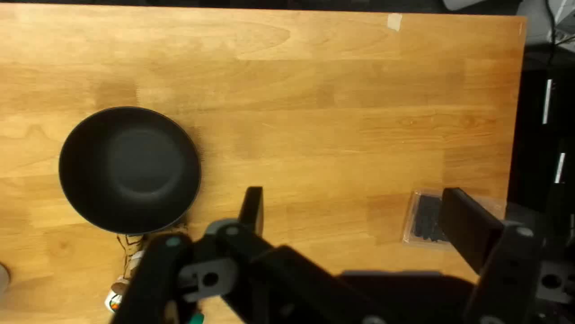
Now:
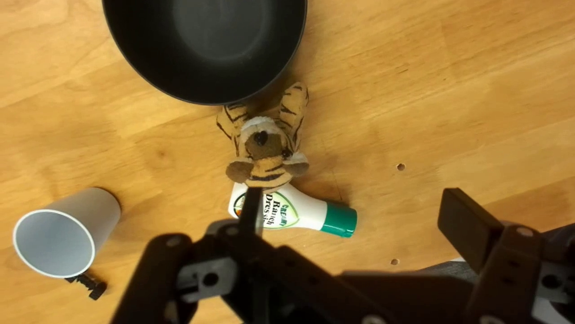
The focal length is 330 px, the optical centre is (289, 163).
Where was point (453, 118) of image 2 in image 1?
hidden
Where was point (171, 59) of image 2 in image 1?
[97, 187]
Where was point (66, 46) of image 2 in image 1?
[15, 154]
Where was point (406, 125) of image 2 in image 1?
hidden
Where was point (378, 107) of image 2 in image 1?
hidden
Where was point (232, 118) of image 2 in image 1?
[129, 241]
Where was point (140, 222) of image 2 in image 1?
[23, 295]
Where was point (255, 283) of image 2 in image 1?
on the gripper
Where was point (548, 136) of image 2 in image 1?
hidden
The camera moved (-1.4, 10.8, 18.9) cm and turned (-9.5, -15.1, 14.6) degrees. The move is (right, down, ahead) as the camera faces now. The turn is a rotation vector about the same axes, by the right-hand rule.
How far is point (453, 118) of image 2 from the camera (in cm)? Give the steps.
In image 1: hidden, so can't triangulate
Depth: about 37.7 cm
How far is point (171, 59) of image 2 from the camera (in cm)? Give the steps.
In image 1: (97, 187)
Lens distortion: small
Without the rotation = (97, 187) rotated by (9.5, 15.1, -14.6) degrees = (204, 165)
Disparity in y = 165 - 59 = 106 px
Pixels from centre = 165 - 163 = 2 px
Depth = (focal length * move down - pixels from centre * move ahead) / disparity = (330 * 10.8 - 2 * 18.9) / 106 = (3564 - 37.8) / 106 = 3526.2 / 106 = 33.3 cm
